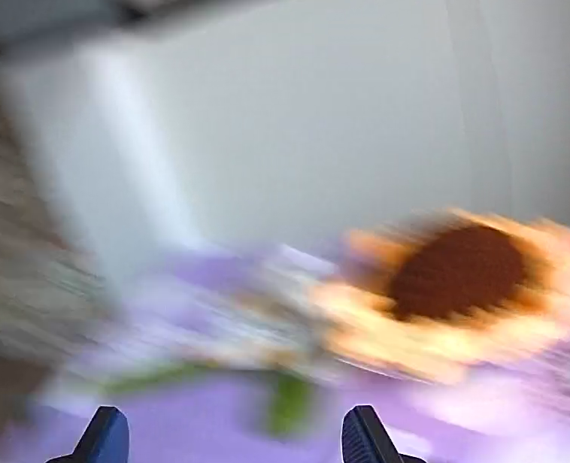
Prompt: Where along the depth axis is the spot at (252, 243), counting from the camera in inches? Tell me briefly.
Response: The depth of the spot at (252, 243) is 32.7 in.

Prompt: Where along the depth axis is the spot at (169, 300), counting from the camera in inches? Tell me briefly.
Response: The depth of the spot at (169, 300) is 19.8 in.

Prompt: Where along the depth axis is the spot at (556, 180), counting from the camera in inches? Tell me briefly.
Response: The depth of the spot at (556, 180) is 23.8 in.

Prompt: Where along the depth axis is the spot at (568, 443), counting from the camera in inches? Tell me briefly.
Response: The depth of the spot at (568, 443) is 9.3 in.

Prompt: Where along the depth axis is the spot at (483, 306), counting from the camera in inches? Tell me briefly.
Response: The depth of the spot at (483, 306) is 11.3 in.

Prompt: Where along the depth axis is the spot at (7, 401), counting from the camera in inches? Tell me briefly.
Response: The depth of the spot at (7, 401) is 47.5 in.

